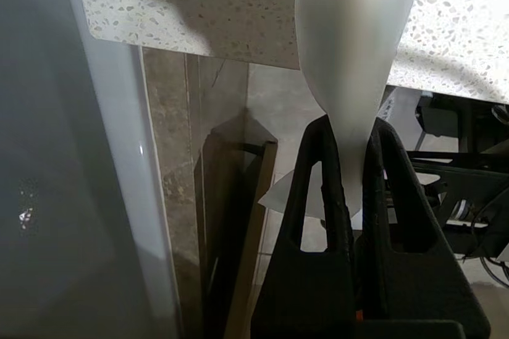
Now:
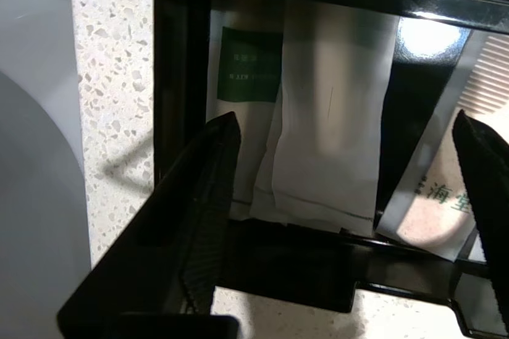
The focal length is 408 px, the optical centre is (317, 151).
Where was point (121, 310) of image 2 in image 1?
on the gripper
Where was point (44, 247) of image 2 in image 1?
[17, 62]
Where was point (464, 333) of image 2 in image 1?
out of view
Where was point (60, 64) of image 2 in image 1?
out of view
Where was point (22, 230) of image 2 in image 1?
out of view
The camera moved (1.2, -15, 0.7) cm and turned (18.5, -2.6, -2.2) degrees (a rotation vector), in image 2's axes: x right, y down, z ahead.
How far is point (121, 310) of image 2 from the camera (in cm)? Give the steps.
In image 1: it moves with the camera, so can't triangulate
Estimated depth ~ 6.2 cm
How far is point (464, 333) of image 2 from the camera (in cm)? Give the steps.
In image 1: out of view, so can't triangulate
Estimated depth ~ 15.1 cm
